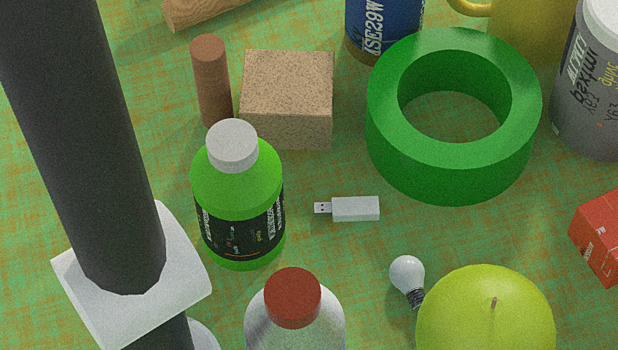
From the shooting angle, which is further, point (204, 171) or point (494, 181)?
point (494, 181)

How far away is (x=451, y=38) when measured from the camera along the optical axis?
2.526 feet

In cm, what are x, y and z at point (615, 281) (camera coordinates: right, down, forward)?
(19.4, 6.7, 71.6)

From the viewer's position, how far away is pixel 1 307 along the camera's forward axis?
2.371 ft

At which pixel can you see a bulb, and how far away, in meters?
[409,279], 0.707 meters

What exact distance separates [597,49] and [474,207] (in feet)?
0.45

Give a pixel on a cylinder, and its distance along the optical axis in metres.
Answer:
(211, 79), 0.739 metres

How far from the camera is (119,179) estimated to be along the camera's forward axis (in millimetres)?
462

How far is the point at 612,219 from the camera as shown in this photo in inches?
27.80

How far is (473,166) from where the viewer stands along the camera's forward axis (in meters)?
0.72

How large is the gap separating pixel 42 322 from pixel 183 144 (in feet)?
0.51

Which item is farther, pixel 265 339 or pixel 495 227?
pixel 495 227

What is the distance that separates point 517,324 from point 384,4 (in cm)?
24.3

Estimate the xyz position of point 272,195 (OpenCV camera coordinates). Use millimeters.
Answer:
(-22, 12, 673)

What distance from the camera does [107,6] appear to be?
0.85m

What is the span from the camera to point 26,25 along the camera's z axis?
0.37 m

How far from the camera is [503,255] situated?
0.74 metres

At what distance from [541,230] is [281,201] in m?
0.18

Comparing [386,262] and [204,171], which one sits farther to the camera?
[386,262]
